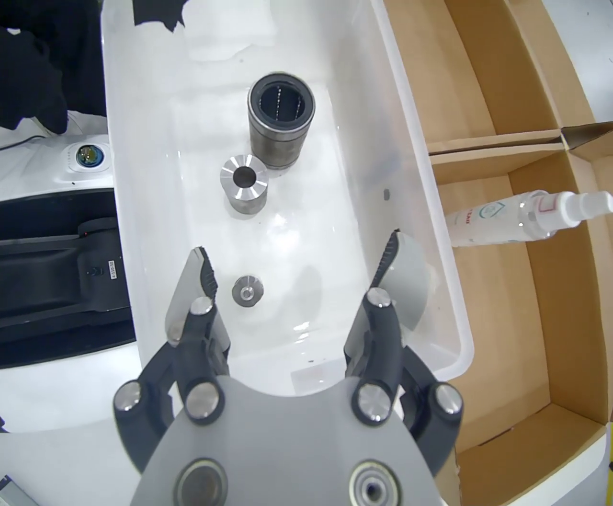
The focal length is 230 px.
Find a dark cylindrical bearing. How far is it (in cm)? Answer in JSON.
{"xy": [282, 125], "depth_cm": 16.7}
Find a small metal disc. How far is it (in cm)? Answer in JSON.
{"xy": [246, 289], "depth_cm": 17.6}
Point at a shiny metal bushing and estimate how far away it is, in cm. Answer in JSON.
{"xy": [244, 183], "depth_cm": 19.2}
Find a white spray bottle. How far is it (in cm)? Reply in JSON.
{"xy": [517, 216], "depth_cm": 16.8}
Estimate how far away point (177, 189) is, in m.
0.216
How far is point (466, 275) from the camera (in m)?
0.250
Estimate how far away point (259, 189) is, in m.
0.180
